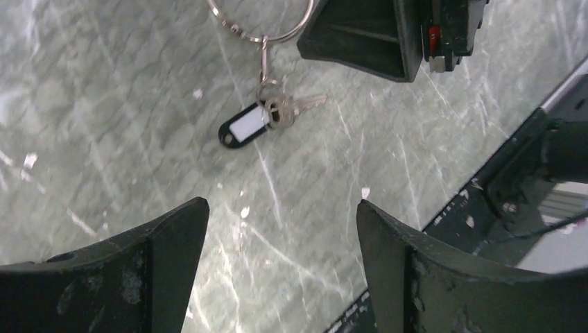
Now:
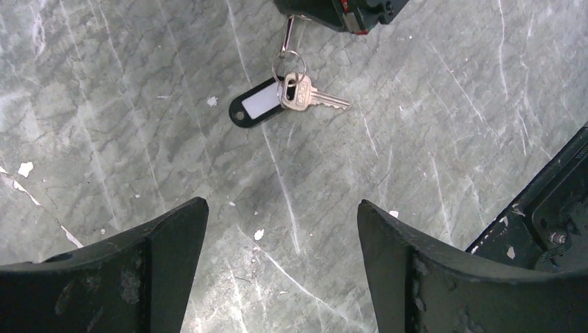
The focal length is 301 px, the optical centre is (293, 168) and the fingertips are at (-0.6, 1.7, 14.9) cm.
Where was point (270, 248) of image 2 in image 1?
[255, 223]
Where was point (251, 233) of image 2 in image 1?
[238, 211]
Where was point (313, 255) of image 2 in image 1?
[294, 229]
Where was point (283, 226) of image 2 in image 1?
[267, 204]
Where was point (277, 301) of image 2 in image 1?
[263, 269]
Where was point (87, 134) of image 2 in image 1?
[84, 127]
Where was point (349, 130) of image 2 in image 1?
[324, 117]
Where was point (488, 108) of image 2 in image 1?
[451, 93]
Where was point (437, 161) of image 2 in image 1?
[404, 143]
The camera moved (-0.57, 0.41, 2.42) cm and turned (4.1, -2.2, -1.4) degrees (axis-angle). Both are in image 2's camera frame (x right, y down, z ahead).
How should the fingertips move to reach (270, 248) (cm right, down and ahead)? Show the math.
Same point in image 1: (255, 223)
Lens distortion: small
Without the rotation = (255, 223) rotated by (-4.1, 2.2, 1.4) degrees = (265, 244)
Parallax in x = 265 - 270 = -5 px, too small to triangulate
Depth by eye ~ 21.0 cm
Right of the camera = (x - centre x) * depth / focal length = (270 - 293) * 21.0 / 301 = -1.6 cm
Down from the camera = (y - centre y) * depth / focal length = (248 - 168) * 21.0 / 301 = 5.6 cm
Offset = (right, down, depth) - fingertips = (-1.6, 5.6, 21.0) - (-0.6, 1.7, 14.9) = (-1.0, 3.9, 6.1) cm
Between the fingers? no
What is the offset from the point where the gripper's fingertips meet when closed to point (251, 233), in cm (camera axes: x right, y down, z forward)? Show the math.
Same point in image 1: (238, 211)
Lens distortion: small
Without the rotation = (238, 211) rotated by (-4.1, 2.2, 1.4) degrees = (248, 232)
Parallax in x = 248 - 251 = -3 px, too small to triangulate
Depth by eye ~ 20.6 cm
Right of the camera = (x - centre x) * depth / focal length = (251 - 293) * 20.6 / 301 = -2.9 cm
Down from the camera = (y - centre y) * depth / focal length = (233 - 168) * 20.6 / 301 = 4.4 cm
Offset = (right, down, depth) - fingertips = (-2.9, 4.4, 20.6) - (-0.6, 1.7, 14.9) = (-2.3, 2.7, 5.7) cm
Between the fingers? no
